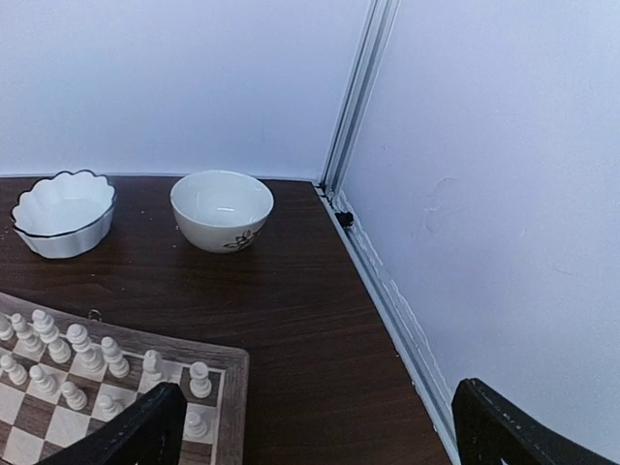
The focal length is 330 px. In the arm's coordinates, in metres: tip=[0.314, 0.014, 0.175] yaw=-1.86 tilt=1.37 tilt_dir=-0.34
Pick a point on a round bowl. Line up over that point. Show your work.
Round bowl: pixel (221, 208)
Going straight down, the gripper lands: below the image
Error right in the image ≈ -0.093 m
Error up in the image ≈ 0.301 m
Image right, in the arm's axes = (cos(yaw), sin(yaw)) = (cos(-1.86), sin(-1.86)) = (-0.285, -0.958)
Image up, in the arm's axes = (-sin(yaw), cos(yaw)) = (0.958, -0.285)
Move = error right * image right + error up * image up = -0.093 * (-0.285, -0.958) + 0.301 * (0.958, -0.285) = (0.315, 0.003) m
Goal = tip + move = (0.314, 0.014) + (0.315, 0.003) = (0.629, 0.017) m
Distance to move = sqrt(0.315^2 + 0.003^2) = 0.315 m
Lined up already (within 0.02 m)? 0.315 >= 0.02, so no
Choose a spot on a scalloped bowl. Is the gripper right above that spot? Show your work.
Scalloped bowl: pixel (60, 213)
Going straight down, the gripper lands: below the image
Error right in the image ≈ -0.307 m
Error up in the image ≈ 0.246 m
Image right, in the arm's axes = (cos(yaw), sin(yaw)) = (cos(-1.86), sin(-1.86)) = (-0.285, -0.958)
Image up, in the arm's axes = (-sin(yaw), cos(yaw)) = (0.958, -0.285)
Move = error right * image right + error up * image up = -0.307 * (-0.285, -0.958) + 0.246 * (0.958, -0.285) = (0.323, 0.224) m
Goal = tip + move = (0.314, 0.014) + (0.323, 0.224) = (0.637, 0.238) m
Distance to move = sqrt(0.323^2 + 0.224^2) = 0.393 m
Lined up (within 0.02 m)? 0.393 >= 0.02, so no
